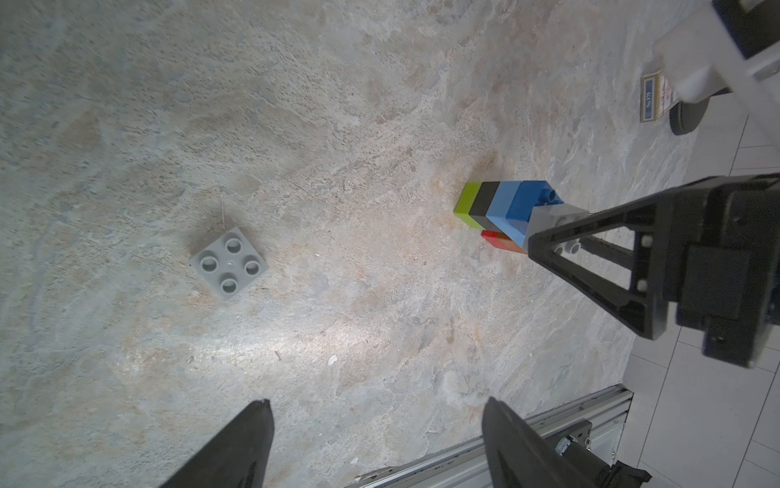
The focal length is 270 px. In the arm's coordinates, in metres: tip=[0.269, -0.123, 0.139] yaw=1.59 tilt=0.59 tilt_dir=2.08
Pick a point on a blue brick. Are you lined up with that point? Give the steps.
Blue brick: pixel (534, 194)
Going straight down, the gripper lands at: (292, 298)
Offset right in the image ≈ 0.176 m
Offset up in the image ≈ 0.069 m
Image right, in the arm's axes = (cos(yaw), sin(yaw)) = (cos(1.59), sin(1.59)) = (-0.019, 1.000)
Image up, in the arm's axes = (-sin(yaw), cos(yaw)) = (-1.000, -0.019)
Move = offset right × image right + offset up × image up = 0.176 × (-0.019, 1.000) + 0.069 × (-1.000, -0.019) = (-0.072, 0.175) m
Goal = tip + move = (0.269, -0.123) + (-0.072, 0.175) = (0.197, 0.052) m
Distance to move = √((-0.072)² + 0.175²) = 0.189 m
Lined up (within 0.02 m)? 0.189 ≥ 0.02, so no
